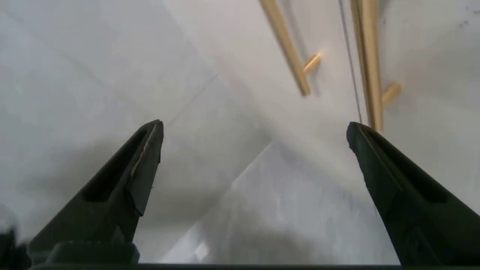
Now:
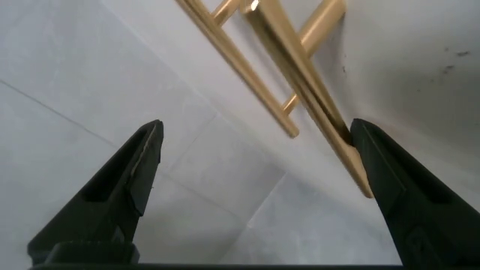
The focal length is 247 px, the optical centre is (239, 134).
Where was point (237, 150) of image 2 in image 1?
[232, 113]
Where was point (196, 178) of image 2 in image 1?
[191, 135]
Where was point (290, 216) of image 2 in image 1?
[273, 179]
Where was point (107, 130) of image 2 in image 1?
[114, 79]
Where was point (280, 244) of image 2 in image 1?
[261, 203]
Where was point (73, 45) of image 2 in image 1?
out of view
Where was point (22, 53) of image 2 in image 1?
out of view
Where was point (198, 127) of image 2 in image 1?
[199, 87]
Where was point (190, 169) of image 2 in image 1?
[187, 127]
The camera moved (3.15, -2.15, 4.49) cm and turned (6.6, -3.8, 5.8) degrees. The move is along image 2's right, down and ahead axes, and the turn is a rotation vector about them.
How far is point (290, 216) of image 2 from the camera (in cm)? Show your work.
Match in image 1: (273, 179)
Lens distortion: small
Without the rotation = (273, 179) rotated by (-6.6, 3.8, -5.8) degrees = (297, 205)
Disparity in y = 205 - 216 = -11 px
Pixels from centre = 205 - 134 = 71 px
Depth = (focal length * move down - pixels from centre * move ahead) / disparity = (247 * (-2.15) - 71 * 4.49) / (-11) = (-531.05 - 318.79) / (-11) = -849.84 / (-11) = 77.3 cm
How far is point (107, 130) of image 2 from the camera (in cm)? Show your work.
Match in image 1: (114, 79)
Lens distortion: small
Without the rotation = (114, 79) rotated by (-6.6, 3.8, -5.8) degrees = (132, 121)
Disparity in x = 132 - 107 = 25 px
Pixels from centre = 132 - 239 = -107 px
Depth = (focal length * move right - pixels from centre * move ahead) / disparity = (247 * 3.15 - (-107) * 4.49) / 25 = (778.05 - (-480.43)) / 25 = 1258.48 / 25 = 50.3 cm
